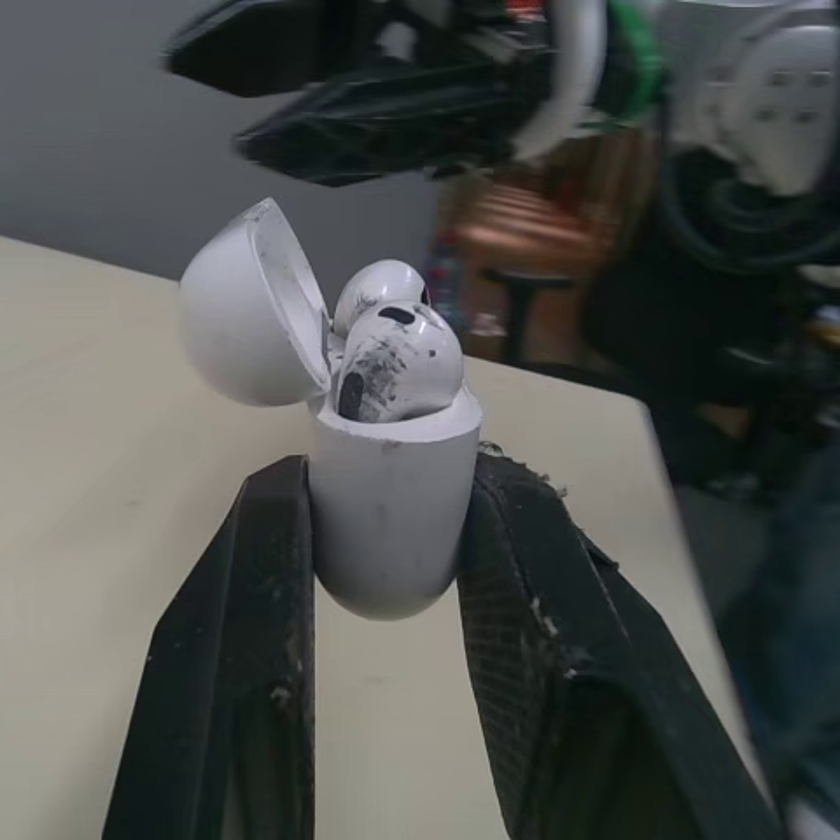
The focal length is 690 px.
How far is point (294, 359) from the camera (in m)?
0.07
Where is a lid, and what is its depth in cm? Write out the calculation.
Position in the image: (237, 308)
Edges: (218, 235), (286, 405)
Apparent size = √((286 - 218)² + (405 - 235)²) = 183 px
Real size ≈ 2.1 cm
Depth = focal length × real size / apparent size = 690 × 2.1 / 183 = 7.9 cm
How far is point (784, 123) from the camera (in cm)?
22.9
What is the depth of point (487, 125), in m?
0.20
